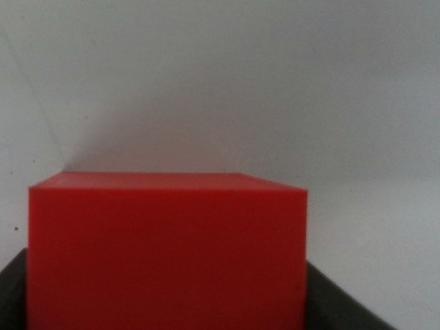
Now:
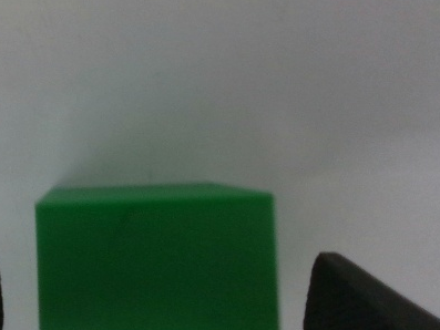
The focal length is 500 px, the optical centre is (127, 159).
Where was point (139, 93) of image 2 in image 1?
out of view
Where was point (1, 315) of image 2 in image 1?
on the gripper
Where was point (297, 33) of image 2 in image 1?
out of view
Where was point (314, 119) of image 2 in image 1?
out of view
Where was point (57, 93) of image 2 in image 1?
out of view
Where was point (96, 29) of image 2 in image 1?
out of view
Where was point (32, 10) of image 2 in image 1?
out of view
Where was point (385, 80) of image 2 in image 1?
out of view
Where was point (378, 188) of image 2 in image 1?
out of view
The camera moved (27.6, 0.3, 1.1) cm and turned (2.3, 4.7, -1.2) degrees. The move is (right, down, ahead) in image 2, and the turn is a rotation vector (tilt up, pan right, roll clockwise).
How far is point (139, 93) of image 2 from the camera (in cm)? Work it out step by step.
In image 1: out of view, so can't triangulate
Depth by eye ≈ 15.5 cm
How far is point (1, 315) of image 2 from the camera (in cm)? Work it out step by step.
In image 1: it moves with the camera, so can't triangulate
Depth by eye ≈ 12.0 cm
